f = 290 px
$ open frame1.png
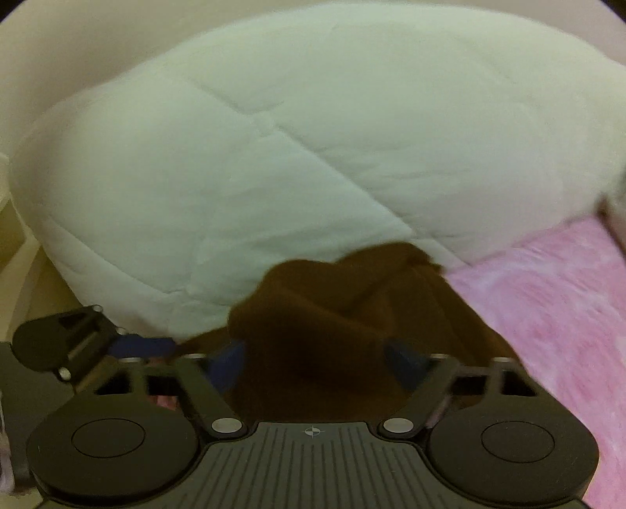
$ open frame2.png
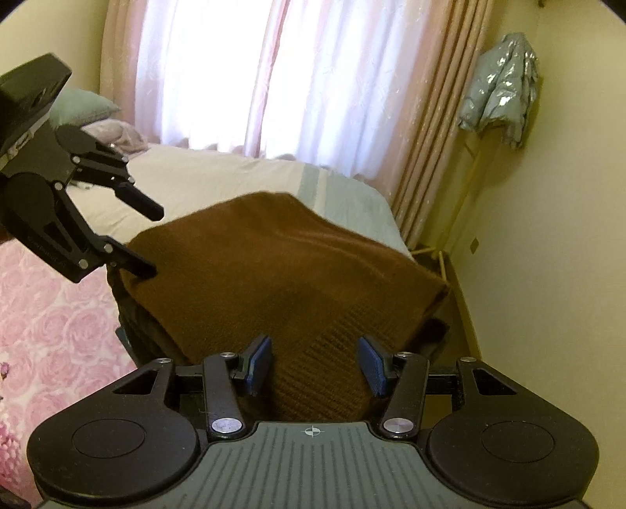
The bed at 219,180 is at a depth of 0.96 meters.
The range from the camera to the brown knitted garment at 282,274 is 0.20 meters.
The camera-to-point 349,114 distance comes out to 1.50 meters.
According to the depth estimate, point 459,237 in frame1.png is 0.26 meters from the camera.
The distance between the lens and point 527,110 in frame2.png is 1.04 meters.
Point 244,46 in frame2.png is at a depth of 1.26 meters.
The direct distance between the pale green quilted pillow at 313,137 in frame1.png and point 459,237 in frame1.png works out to 0.17 meters.
